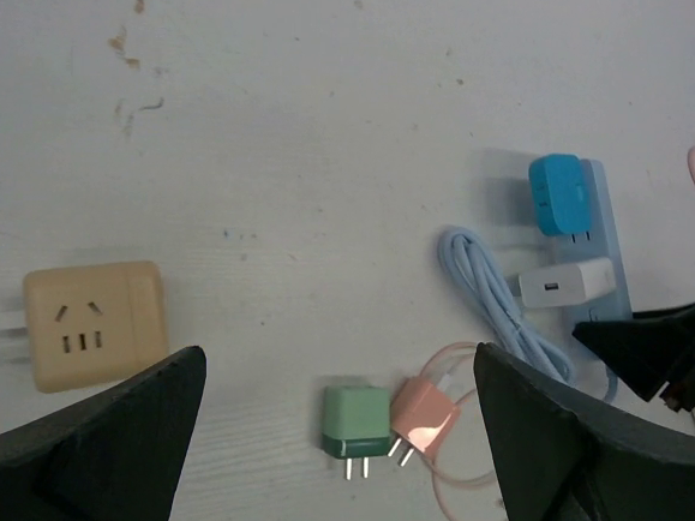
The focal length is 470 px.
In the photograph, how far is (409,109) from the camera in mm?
381

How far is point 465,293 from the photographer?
1.253 ft

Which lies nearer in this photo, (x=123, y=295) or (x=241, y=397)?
(x=123, y=295)

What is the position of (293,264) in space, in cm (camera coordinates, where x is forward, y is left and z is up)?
(32.4, 3.7, -0.3)

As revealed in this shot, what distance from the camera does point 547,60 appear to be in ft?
1.517

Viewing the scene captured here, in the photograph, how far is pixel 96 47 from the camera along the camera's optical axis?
0.942ft

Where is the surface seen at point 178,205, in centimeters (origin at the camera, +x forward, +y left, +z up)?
(29.7, 10.6, 3.4)

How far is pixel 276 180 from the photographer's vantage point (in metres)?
0.326

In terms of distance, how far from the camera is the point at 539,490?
0.094 m

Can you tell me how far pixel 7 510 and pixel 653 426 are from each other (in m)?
0.102

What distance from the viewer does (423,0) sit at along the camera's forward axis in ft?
1.315

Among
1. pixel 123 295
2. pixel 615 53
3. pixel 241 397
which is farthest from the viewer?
pixel 615 53

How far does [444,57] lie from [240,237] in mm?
241

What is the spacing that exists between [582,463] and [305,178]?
11.18 inches

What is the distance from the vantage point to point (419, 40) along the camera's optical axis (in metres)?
0.394

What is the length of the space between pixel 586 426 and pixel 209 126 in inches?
11.45

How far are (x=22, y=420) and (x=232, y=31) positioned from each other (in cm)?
26.9

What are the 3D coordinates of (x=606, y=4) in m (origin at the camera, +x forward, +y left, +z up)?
(0.516, -0.292, 0.289)

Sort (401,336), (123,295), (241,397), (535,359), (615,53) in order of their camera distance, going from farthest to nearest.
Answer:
1. (615,53)
2. (535,359)
3. (401,336)
4. (241,397)
5. (123,295)

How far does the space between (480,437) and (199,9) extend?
1.247 ft

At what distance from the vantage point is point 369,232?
13.88 inches

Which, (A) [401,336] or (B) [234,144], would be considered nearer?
(B) [234,144]

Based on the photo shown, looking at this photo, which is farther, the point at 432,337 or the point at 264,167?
the point at 432,337
